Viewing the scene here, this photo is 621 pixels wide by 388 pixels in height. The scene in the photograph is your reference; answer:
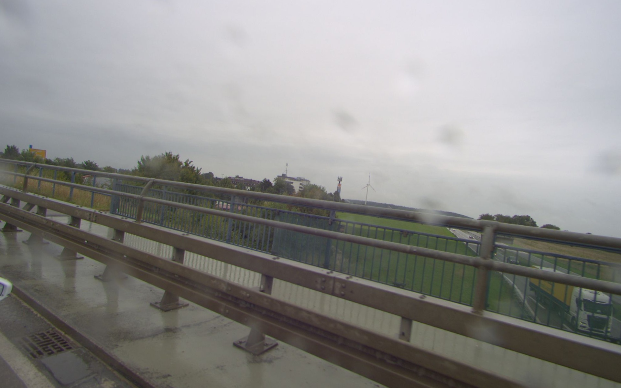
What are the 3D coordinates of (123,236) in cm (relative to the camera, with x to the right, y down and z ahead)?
(-257, 44, 435)

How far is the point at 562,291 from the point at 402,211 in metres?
2.82

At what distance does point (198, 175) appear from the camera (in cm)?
4271

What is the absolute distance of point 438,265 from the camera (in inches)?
182

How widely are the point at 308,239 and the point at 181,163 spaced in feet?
172

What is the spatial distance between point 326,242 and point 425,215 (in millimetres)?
3344

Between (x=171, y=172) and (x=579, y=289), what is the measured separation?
44435 mm

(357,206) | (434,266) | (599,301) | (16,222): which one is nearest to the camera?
(357,206)

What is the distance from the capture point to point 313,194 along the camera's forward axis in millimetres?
50026

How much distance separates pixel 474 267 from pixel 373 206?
258 centimetres

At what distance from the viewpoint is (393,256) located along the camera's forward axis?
495 cm

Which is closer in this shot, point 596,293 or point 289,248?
point 596,293

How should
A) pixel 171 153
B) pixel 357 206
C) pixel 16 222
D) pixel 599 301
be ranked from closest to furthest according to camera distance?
pixel 357 206
pixel 599 301
pixel 16 222
pixel 171 153

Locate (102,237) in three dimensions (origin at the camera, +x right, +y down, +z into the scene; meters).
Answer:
(-4.58, 0.73, 6.99)

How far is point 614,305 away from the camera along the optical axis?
11.8ft

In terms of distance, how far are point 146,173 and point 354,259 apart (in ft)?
155

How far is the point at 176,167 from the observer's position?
46999 mm

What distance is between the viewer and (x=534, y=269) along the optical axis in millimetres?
1920

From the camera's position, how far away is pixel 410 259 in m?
4.80

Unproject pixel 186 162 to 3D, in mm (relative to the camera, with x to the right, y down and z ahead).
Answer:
(-21105, -6592, 53759)

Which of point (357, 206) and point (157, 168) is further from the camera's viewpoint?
point (157, 168)

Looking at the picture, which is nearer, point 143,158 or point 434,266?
point 434,266

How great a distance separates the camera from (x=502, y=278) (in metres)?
4.16
